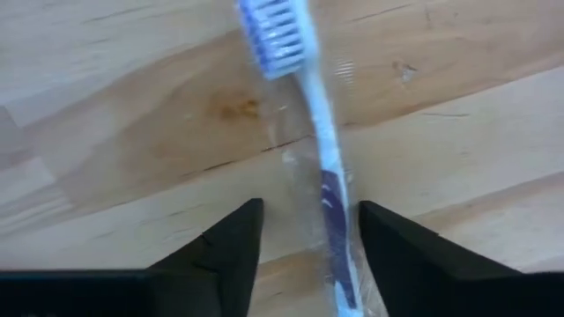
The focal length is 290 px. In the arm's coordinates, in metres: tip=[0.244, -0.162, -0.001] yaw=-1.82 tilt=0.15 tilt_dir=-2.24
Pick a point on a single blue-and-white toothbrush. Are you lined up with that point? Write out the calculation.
Single blue-and-white toothbrush: pixel (330, 158)
Where the gripper would land: (310, 210)
Error right in the picture ≈ 0.004 m
Error up in the picture ≈ 0.024 m
Picture right, in the arm's axes = (cos(yaw), sin(yaw)) = (cos(-1.82), sin(-1.82)) = (-0.247, -0.969)
Picture up, in the arm's axes = (-sin(yaw), cos(yaw)) = (0.969, -0.247)
Move = error right · picture right + error up · picture up = 0.004 · (-0.247, -0.969) + 0.024 · (0.969, -0.247) = (0.022, -0.010) m
New position = tip + move = (0.244, -0.162) + (0.022, -0.010) = (0.266, -0.172) m
Length of the move = √(0.022² + (-0.010)²) = 0.024 m
Lined up (within 0.02 m)? 0.024 ≥ 0.02, so no
